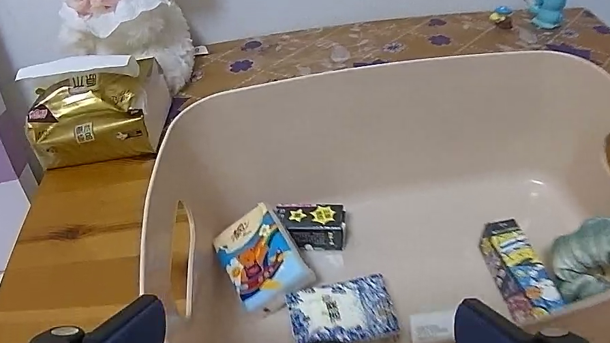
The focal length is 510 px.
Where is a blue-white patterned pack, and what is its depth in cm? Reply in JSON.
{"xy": [344, 313], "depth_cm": 29.8}
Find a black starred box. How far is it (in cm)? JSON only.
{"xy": [312, 224], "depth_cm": 35.5}
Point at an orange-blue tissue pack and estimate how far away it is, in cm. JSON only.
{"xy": [262, 258], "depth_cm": 32.4}
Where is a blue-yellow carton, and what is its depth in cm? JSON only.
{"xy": [519, 272], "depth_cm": 30.3}
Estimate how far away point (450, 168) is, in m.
0.382
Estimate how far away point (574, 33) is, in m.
0.603
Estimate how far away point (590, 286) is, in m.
0.278
